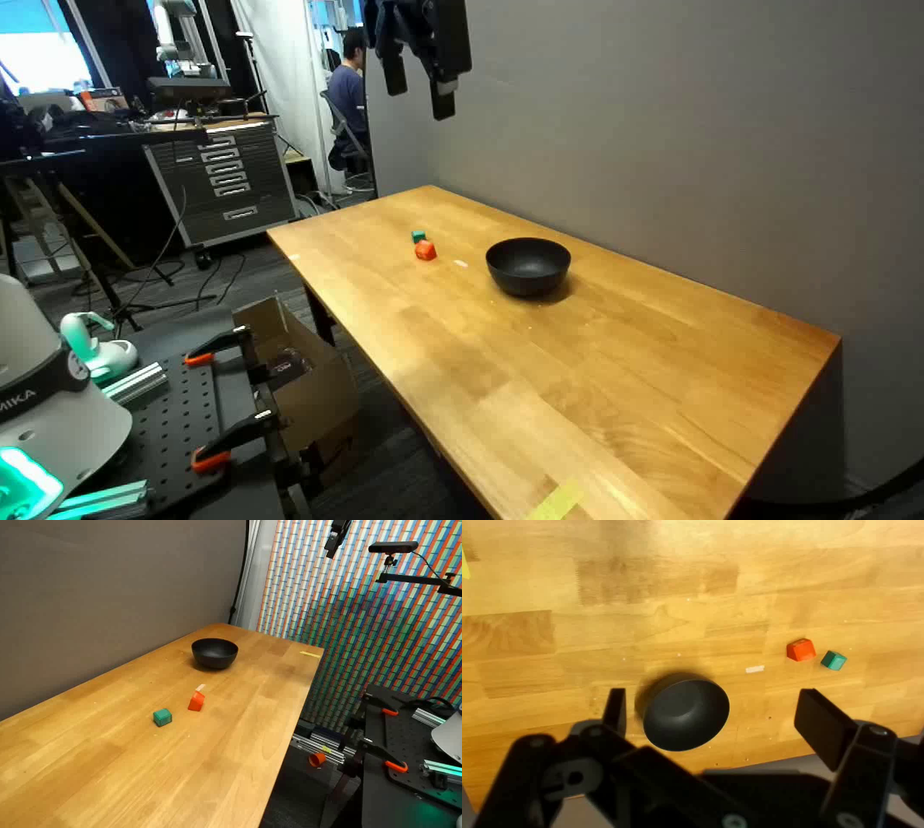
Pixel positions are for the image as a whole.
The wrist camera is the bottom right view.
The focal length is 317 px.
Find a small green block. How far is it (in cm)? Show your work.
Position in the image: (833, 661)
Opposite edges: (824, 655), (842, 666)
Span in the image = √((842 − 824)² + (666 − 655)²) = 21 px
Physical span ≈ 4.2 cm
Depth = focal length × physical span / span in the image = 317 × 4.2 / 21 = 63.4 cm
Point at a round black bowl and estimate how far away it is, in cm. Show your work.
Position in the image: (687, 715)
Opposite edges: (643, 730), (728, 699)
Span in the image = √((728 − 643)² + (730 − 699)²) = 90 px
Physical span ≈ 17.4 cm
Depth = focal length × physical span / span in the image = 317 × 17.4 / 90 = 61.3 cm
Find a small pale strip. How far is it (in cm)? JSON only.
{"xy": [755, 669], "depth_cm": 64.1}
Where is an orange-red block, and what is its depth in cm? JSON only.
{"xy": [801, 650], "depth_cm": 62.7}
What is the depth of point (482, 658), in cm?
51.4
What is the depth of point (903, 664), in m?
0.74
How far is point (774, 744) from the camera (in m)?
0.77
